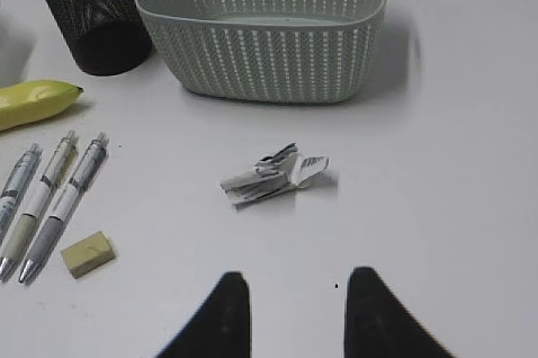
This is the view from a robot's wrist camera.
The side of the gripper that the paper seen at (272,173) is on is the left.
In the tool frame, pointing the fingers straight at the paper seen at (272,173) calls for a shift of 1.4 centimeters to the left and 7.7 centimeters down.
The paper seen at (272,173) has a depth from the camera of 40.5 centimeters.
